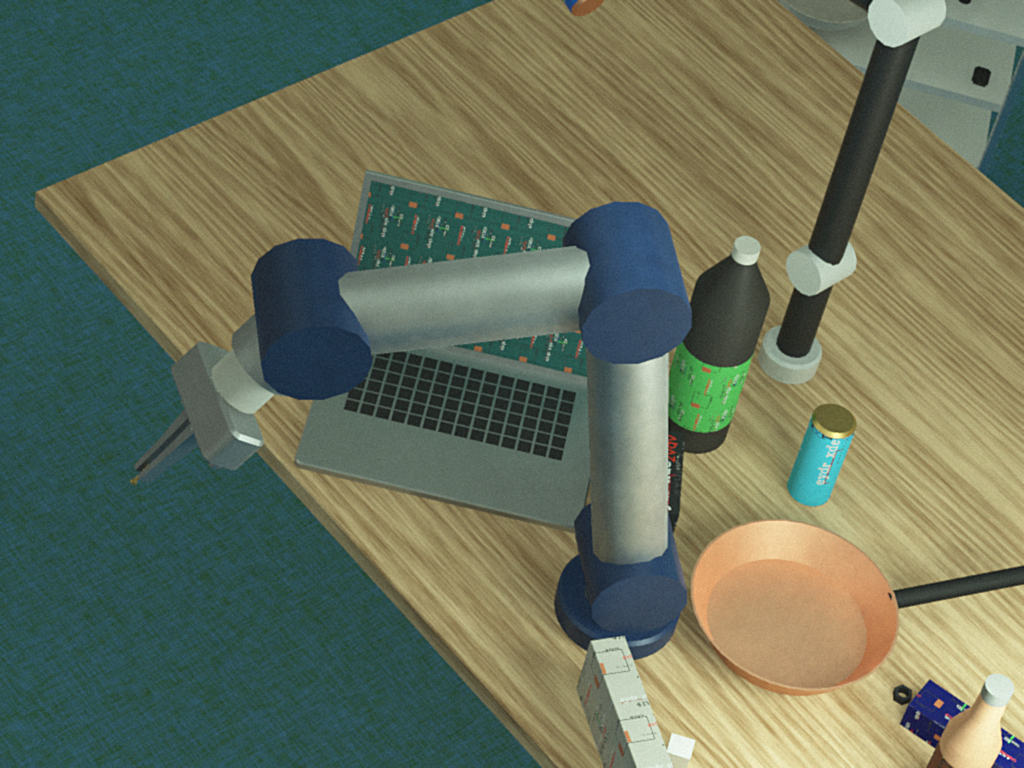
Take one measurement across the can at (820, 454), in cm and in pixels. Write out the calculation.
Real size ≈ 5.1 cm
Opposite edges: (800, 447), (842, 462)
Apparent size = √((842 − 800)² + (462 − 447)²) = 45 px
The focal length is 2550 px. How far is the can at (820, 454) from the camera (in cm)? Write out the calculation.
Depth = focal length × real size / apparent size = 2550 × 5.1 / 45 = 289.0 cm
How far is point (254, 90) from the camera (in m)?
4.464
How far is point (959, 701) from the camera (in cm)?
281.1
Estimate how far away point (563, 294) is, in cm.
242.0
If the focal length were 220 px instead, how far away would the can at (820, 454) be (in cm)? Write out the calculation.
Depth = focal length × real size / apparent size = 220 × 5.1 / 45 = 24.9 cm
